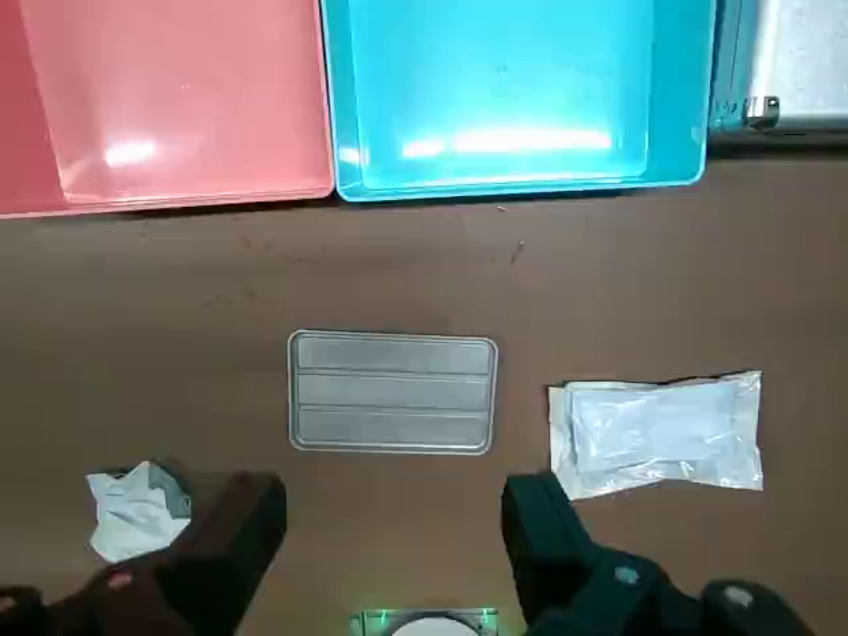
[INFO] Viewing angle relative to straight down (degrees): 13
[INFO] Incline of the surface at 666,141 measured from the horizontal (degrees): 87
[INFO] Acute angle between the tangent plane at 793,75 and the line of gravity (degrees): 87
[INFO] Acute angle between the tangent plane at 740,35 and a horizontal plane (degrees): 88
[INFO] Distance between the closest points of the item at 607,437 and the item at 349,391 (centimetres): 6
